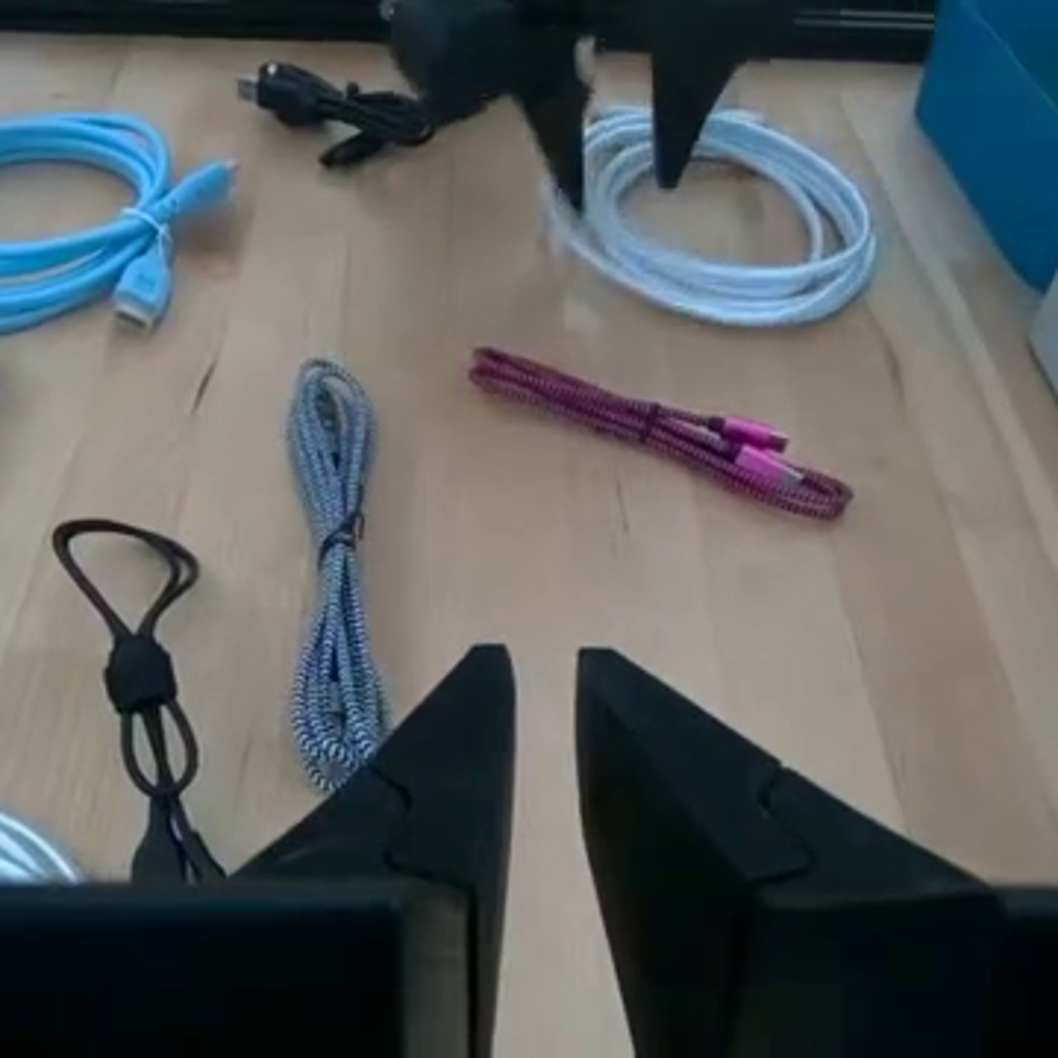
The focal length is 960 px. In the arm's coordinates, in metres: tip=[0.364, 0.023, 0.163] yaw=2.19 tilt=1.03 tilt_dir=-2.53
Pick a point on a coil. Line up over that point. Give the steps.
Coil: pixel (730, 227)
Going straight down, the gripper lands at: (493, 1021)
Gap right in the image: about 0.119 m
Gap up in the image: about 0.348 m
Image right, in the arm's axes = (cos(yaw), sin(yaw)) = (cos(2.19), sin(2.19)) = (-0.580, 0.814)
Image up, in the arm's axes = (-sin(yaw), cos(yaw)) = (-0.814, -0.580)
Move = gap right * image right + gap up * image up = 0.119 * (-0.580, 0.814) + 0.348 * (-0.814, -0.580) = (-0.352, -0.105) m
Target = tip + move = (0.364, 0.023) + (-0.352, -0.105) = (0.012, -0.082) m
Length of the move = sqrt((-0.352)^2 + (-0.105)^2) = 0.367 m
Lined up already (within 0.02 m)? 0.367 >= 0.02, so no
